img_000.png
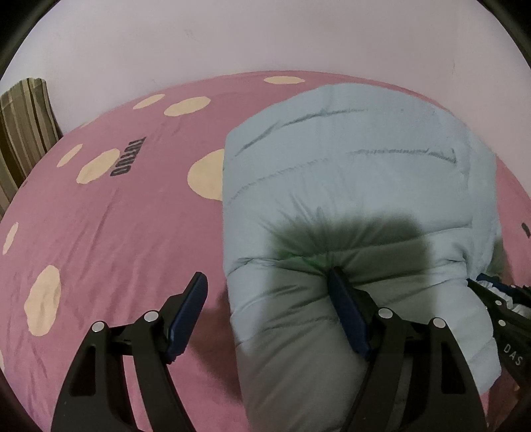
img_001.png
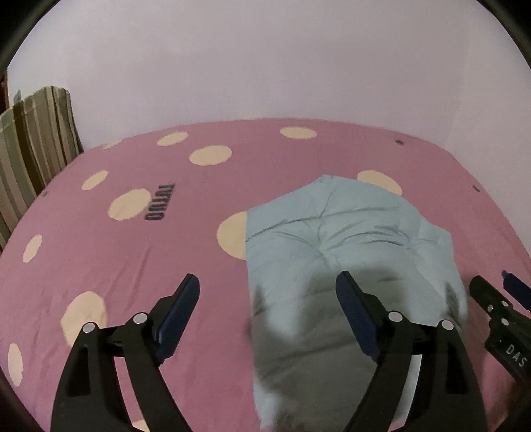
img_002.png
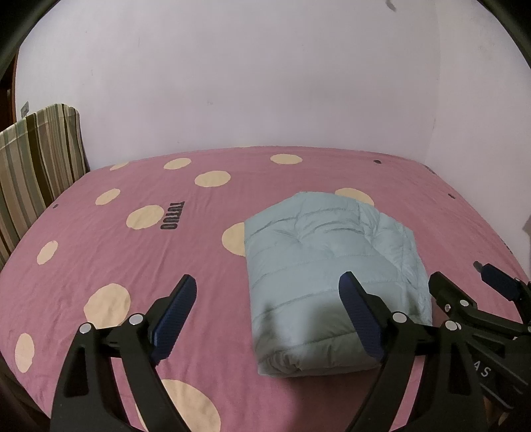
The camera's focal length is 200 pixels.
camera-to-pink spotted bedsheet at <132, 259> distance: 0.325 metres.
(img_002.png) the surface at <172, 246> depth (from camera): 0.364 metres.
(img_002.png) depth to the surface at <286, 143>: 0.809 metres.
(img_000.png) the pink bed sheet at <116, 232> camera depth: 0.171 metres.
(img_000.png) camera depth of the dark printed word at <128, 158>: 0.260 metres.
